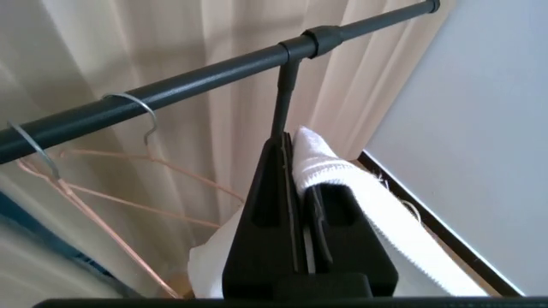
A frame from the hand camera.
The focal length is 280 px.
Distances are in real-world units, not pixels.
Let me check the distance from pixel [437, 176] to pixel [473, 139]. Round it. Answer in a sentence.
Answer:
A string stretched from pixel [437, 176] to pixel [473, 139] would measure 28 centimeters.
What's the distance from my viewpoint to pixel [437, 176]? Round it. Answer in a sentence.
Answer:
The distance between the camera and pixel [437, 176] comes out to 138 centimeters.
is pixel [205, 50] nearer to camera compared to pixel [473, 139]
Answer:
Yep
What is the distance between the camera and pixel [481, 89]? Round it. Answer in a sentence.
Answer:
The distance between the camera and pixel [481, 89] comes out to 106 centimeters.
Please give distance of pixel [481, 206] from pixel [401, 174]. Round it. Answer in a sentence.
Answer:
Taking depth into account, pixel [481, 206] and pixel [401, 174] are 40 centimeters apart.
Could you check if pixel [401, 174] is closer to the camera than 300 centimeters?
Answer:
Yep
Are the camera and pixel [481, 206] less than 300 centimeters apart?
Answer:
Yep
